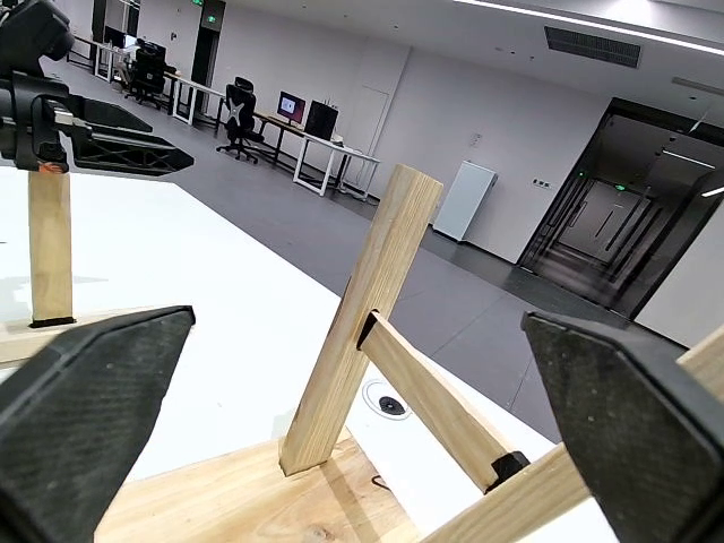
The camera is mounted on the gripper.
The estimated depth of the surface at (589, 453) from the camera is 2.7 in.
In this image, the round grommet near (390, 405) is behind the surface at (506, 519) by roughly 9.1 in.
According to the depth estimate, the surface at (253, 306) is 17.7 in from the camera.
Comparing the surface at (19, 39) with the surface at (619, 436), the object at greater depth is the surface at (19, 39).
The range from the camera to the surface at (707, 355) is 4.1 in.
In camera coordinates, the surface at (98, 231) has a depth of 18.7 in.
